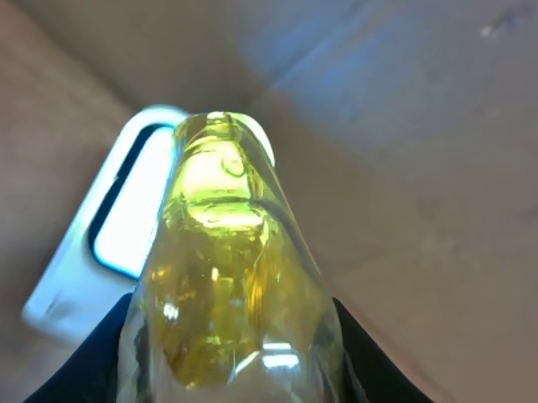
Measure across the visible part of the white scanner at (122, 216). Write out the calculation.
Actual size: about 15.0 cm
Endpoints: (56, 337), (181, 110)
Apparent size = sqrt((181 - 56)^2 + (337 - 110)^2) = 259 px
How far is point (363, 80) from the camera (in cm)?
22.5
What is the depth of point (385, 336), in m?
0.372
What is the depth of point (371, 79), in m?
0.222
